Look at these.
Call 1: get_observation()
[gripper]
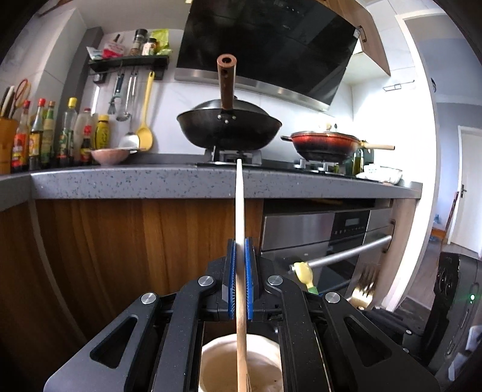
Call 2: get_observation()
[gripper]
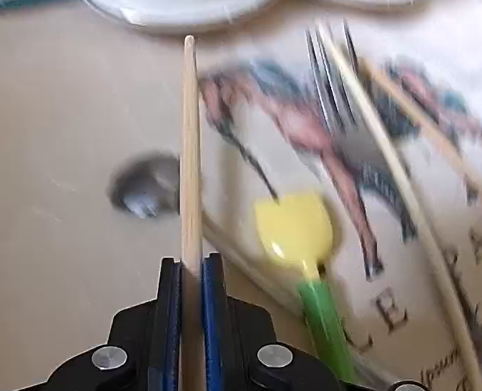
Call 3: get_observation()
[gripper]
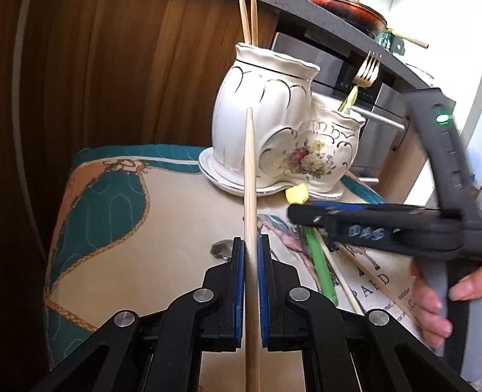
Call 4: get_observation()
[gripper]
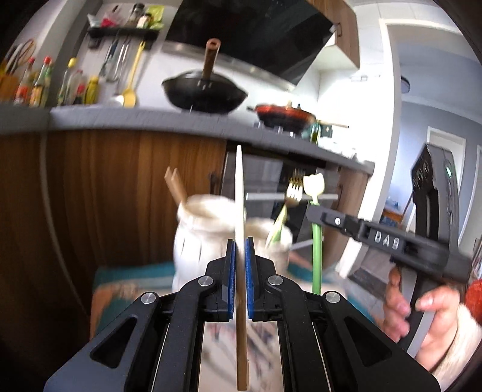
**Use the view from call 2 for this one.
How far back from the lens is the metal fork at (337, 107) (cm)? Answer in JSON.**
{"estimate_cm": 18}

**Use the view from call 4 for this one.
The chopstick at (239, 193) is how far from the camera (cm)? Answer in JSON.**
{"estimate_cm": 15}

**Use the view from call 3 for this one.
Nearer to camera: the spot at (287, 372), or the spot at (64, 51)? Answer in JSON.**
{"estimate": "spot at (287, 372)"}

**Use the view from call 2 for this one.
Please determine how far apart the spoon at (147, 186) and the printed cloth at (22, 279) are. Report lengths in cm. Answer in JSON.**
{"estimate_cm": 5}

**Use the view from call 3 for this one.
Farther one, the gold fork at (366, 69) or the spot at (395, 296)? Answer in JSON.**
{"estimate": "gold fork at (366, 69)"}

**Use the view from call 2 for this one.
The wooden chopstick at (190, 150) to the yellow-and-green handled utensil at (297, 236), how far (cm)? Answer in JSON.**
{"estimate_cm": 5}

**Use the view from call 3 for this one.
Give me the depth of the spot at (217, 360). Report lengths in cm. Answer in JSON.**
{"estimate_cm": 13}

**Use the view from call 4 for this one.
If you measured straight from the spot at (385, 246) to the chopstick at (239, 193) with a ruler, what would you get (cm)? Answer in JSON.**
{"estimate_cm": 12}

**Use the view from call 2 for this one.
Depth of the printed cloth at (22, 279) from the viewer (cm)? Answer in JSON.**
{"estimate_cm": 13}

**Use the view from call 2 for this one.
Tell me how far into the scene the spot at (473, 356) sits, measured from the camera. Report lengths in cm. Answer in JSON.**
{"estimate_cm": 13}

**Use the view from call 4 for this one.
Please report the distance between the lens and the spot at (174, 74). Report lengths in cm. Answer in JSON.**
{"estimate_cm": 77}

